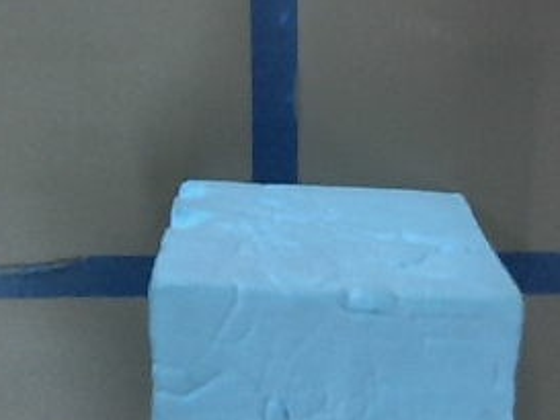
**What's the distance to the spot at column 241, row 369 from the camera position, in centimeters?**
About 14.4 centimetres

**What distance separates the spot at column 310, row 99 from the spot at column 478, row 408, in centimeters?**
About 6.8 centimetres

**Tell me the distance between the camera and the spot at column 478, row 408. Measure in centimeters.**
About 14.5 centimetres

**If I'm looking through this camera, how far away is the spot at column 513, row 158, in centimeters?**
About 18.7 centimetres

